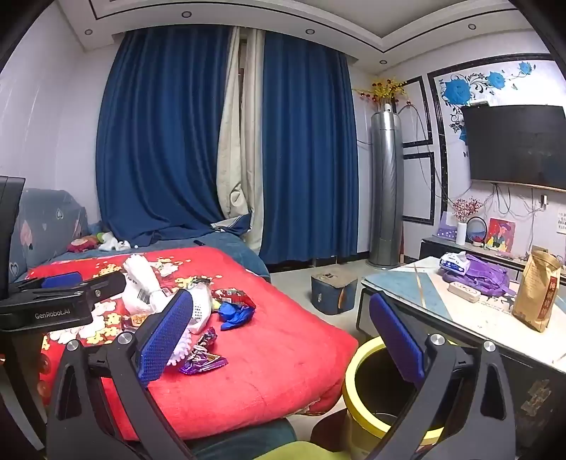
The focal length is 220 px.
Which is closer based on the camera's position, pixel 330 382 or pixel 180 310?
pixel 180 310

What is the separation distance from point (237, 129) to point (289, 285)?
147.6cm

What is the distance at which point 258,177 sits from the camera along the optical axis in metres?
1.930

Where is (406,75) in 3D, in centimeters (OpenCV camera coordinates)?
(158.3, -199.9, 186.3)

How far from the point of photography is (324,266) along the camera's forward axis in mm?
2397

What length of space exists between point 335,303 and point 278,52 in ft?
8.045

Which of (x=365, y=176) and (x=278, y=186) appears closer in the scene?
(x=278, y=186)

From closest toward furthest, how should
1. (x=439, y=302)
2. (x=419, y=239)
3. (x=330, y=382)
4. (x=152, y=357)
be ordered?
1. (x=152, y=357)
2. (x=330, y=382)
3. (x=439, y=302)
4. (x=419, y=239)

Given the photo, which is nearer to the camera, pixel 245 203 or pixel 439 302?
pixel 439 302

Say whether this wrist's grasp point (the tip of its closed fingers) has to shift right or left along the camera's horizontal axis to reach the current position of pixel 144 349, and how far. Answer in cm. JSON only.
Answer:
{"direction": "left", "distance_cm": 5.5}

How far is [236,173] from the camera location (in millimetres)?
1783

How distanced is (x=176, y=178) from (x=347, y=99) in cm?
201.8

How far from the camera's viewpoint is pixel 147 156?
1.515m

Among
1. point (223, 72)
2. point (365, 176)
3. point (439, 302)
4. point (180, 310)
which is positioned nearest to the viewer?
point (180, 310)

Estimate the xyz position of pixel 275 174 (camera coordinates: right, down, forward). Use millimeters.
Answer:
(-59, -545, 1991)

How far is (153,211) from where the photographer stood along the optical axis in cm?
156.6

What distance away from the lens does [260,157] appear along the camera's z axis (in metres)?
1.930

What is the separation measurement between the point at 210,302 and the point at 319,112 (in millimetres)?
2269

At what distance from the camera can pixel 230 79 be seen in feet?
5.332

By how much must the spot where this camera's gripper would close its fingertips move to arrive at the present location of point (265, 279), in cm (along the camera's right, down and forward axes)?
(-8.9, 21.6, 103.7)

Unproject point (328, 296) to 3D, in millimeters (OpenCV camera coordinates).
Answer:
(313, 424, 1375)

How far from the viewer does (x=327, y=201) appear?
2240 mm

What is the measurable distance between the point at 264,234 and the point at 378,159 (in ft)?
4.970

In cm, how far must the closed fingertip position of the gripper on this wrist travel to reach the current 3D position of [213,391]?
18.2

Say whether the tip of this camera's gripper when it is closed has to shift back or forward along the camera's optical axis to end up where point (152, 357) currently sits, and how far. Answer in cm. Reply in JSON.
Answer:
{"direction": "back", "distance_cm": 6.3}

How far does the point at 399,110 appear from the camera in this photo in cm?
211.9

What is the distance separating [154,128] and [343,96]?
200.7cm
